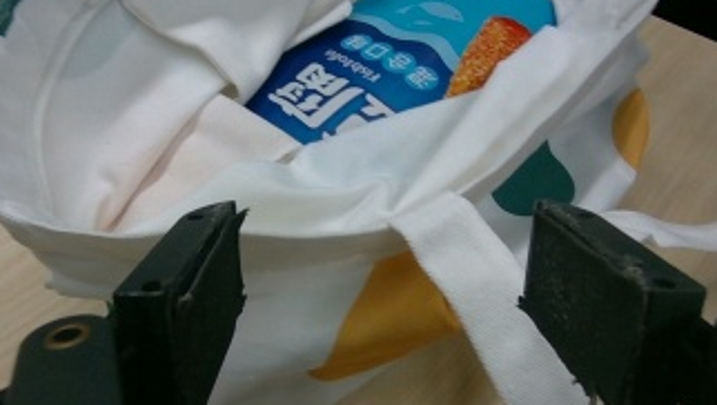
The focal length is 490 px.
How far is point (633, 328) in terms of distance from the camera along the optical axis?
0.071 metres

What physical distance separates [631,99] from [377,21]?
15.0 cm

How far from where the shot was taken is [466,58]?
0.254 metres

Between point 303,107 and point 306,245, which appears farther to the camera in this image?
point 303,107

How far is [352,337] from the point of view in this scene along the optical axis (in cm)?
16.5

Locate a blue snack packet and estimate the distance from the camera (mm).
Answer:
(399, 54), 255 mm

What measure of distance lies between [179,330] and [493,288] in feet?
0.293

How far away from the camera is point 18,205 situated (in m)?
0.136

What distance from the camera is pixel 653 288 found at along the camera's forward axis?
68 millimetres

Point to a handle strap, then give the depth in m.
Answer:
(499,321), 0.129 m

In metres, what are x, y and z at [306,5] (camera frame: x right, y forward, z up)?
(-0.031, 0.279, 0.115)

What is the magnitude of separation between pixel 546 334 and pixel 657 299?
30mm

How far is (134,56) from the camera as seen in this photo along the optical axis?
216 millimetres

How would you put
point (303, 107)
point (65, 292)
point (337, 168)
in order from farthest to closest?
point (303, 107), point (337, 168), point (65, 292)

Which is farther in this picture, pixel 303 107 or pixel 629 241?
pixel 303 107

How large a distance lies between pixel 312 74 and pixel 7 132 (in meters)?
0.140

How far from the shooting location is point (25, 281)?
0.805ft

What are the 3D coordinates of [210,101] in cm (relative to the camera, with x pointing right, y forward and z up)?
(-6.9, 22.2, 4.7)

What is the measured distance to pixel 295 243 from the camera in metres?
0.147
